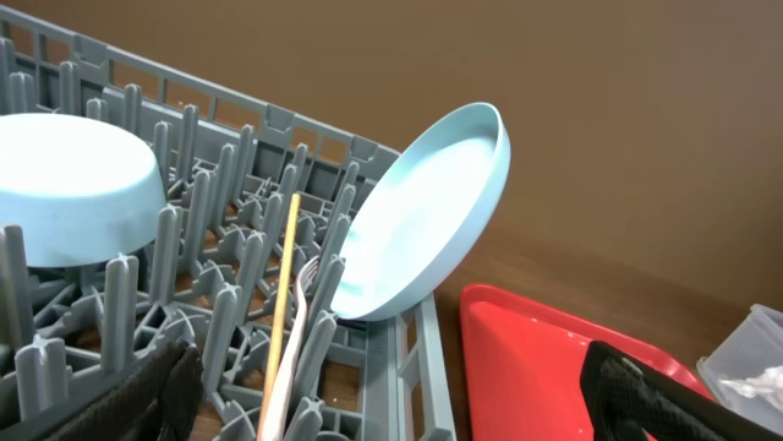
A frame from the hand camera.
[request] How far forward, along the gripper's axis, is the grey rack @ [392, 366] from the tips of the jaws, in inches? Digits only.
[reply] 4
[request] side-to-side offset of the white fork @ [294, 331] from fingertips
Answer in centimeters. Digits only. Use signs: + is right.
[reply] -6
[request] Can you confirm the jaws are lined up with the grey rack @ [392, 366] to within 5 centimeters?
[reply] no
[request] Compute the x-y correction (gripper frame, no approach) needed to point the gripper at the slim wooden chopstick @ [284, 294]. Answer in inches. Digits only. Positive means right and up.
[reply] -3, -3
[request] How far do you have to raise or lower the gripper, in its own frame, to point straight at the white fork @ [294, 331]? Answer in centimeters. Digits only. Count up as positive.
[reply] -10
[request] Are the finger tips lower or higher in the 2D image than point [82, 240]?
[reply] lower
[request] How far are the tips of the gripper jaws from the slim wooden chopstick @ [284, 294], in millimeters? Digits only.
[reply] 168
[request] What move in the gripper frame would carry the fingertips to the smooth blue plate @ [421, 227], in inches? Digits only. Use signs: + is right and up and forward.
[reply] 1, -3, 8
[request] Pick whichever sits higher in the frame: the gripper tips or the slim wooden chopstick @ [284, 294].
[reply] the slim wooden chopstick @ [284, 294]
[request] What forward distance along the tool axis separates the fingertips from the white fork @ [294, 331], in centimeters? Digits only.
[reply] 12
